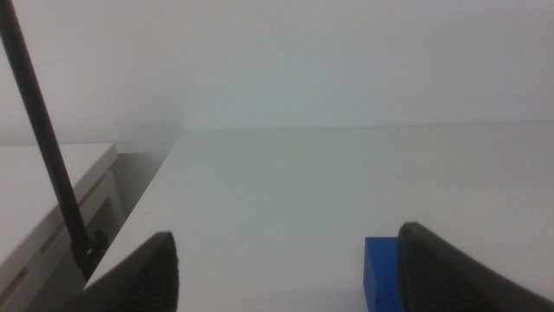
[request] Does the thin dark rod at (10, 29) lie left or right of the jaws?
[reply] left
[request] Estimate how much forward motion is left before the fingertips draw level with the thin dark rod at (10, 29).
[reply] 11.4 in
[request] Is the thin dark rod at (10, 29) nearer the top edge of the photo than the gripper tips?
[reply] yes
